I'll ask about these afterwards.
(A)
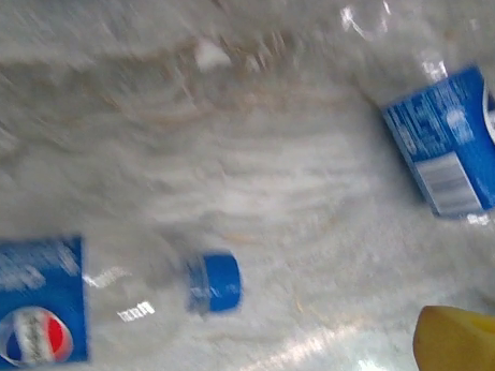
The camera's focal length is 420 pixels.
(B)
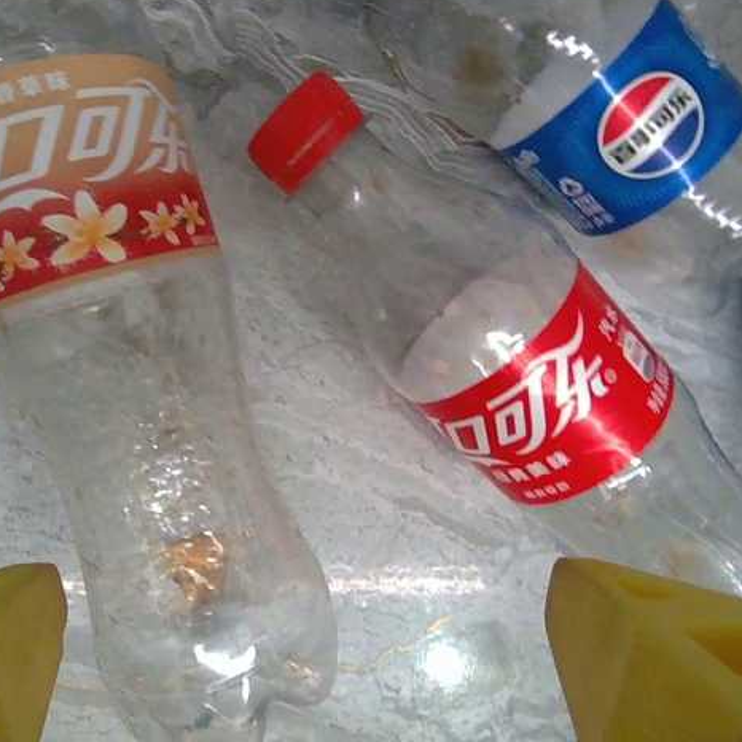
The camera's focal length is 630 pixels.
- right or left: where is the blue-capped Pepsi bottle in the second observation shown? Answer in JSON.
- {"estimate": "right"}
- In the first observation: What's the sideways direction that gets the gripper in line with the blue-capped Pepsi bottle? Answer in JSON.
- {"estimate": "left"}
